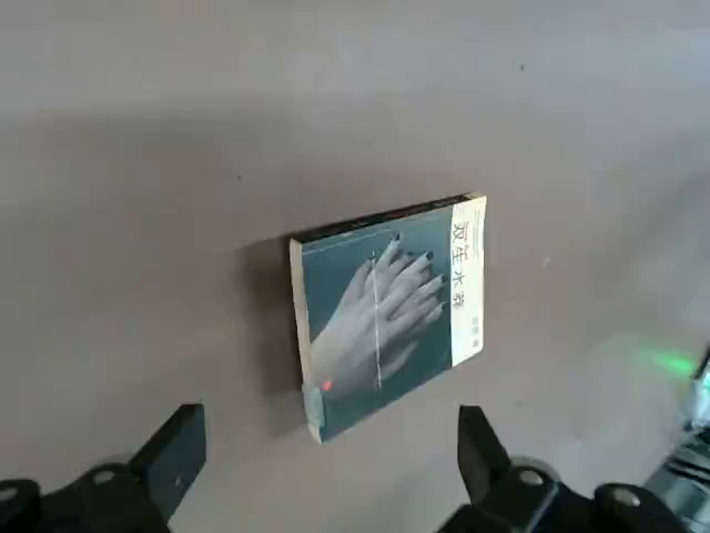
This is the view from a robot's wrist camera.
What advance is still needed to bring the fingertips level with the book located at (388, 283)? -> 19.5 centimetres
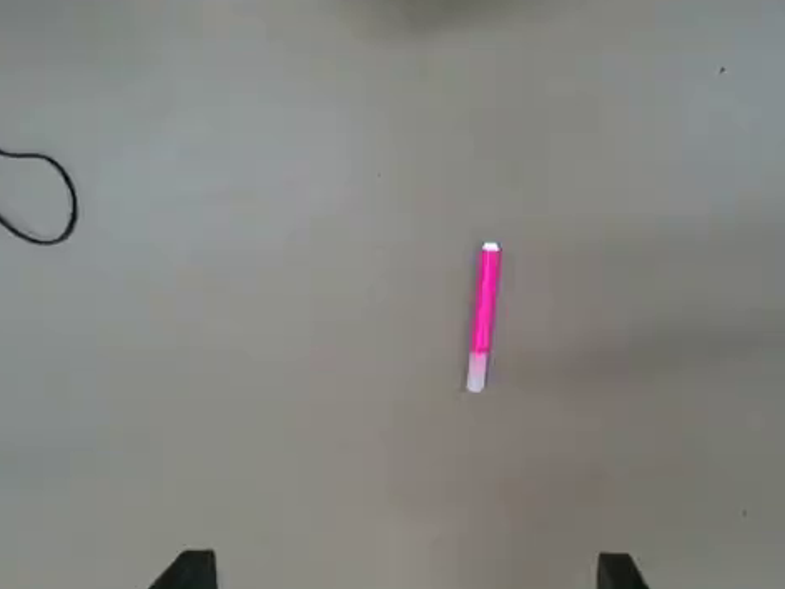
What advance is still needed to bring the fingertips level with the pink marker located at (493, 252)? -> 41.1 centimetres
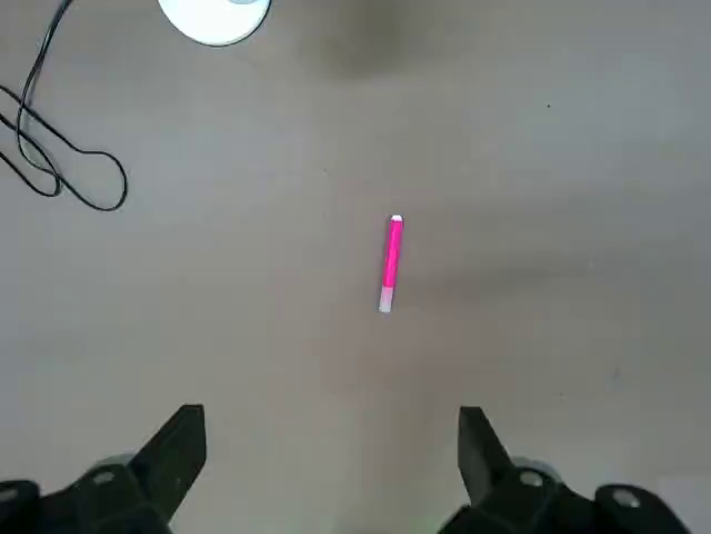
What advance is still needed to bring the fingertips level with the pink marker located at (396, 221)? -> 42.2 centimetres
